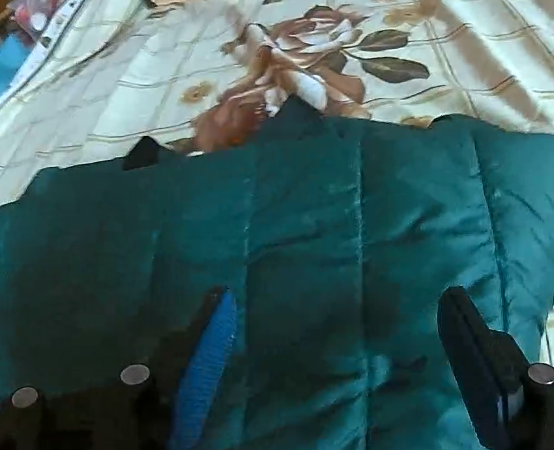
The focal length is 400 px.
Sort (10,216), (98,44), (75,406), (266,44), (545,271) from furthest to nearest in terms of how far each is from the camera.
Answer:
(98,44) > (266,44) > (10,216) > (545,271) > (75,406)

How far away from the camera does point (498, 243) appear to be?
0.15m

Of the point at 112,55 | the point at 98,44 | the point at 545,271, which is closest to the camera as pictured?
the point at 545,271

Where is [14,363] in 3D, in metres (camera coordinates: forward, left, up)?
(0.213, 0.175, -0.093)

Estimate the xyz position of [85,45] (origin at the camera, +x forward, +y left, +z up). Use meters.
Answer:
(0.779, 0.450, 0.392)

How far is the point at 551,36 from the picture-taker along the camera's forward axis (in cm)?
28.6

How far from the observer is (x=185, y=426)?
73 millimetres

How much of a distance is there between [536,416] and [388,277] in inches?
4.05

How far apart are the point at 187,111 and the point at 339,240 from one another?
0.947 feet

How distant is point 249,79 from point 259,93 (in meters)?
0.03

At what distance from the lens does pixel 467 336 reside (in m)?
0.09

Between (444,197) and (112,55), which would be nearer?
(444,197)

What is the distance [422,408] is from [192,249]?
0.13m

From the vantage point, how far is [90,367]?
0.19m

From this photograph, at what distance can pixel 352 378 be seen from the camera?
153 mm

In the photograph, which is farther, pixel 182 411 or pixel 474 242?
pixel 474 242

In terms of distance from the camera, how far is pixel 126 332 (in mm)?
196

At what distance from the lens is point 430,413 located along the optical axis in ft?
0.46

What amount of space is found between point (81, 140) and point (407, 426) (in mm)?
477

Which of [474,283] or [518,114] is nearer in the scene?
[474,283]

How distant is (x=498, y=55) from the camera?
286 mm

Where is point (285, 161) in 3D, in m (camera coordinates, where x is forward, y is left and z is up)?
(0.209, -0.004, 0.033)

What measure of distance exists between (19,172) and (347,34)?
47.8 cm
